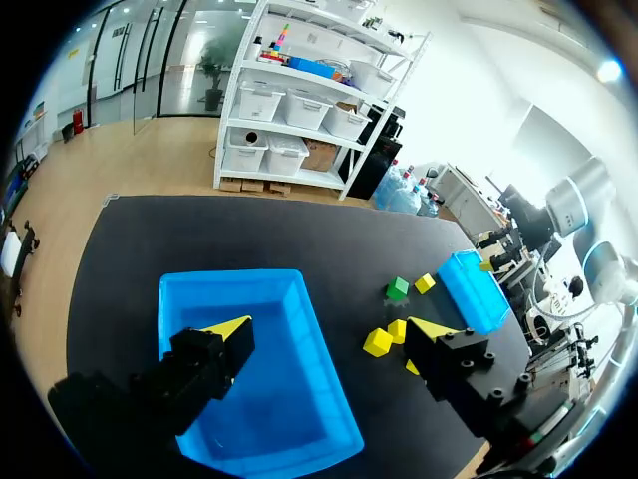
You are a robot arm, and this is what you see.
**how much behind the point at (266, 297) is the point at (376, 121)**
1.192 meters

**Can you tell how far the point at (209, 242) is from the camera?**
0.303 meters

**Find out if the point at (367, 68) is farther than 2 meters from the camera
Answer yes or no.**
no

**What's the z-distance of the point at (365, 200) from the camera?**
2.067 meters

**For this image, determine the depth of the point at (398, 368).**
0.283 meters

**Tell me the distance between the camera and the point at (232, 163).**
1.303 meters

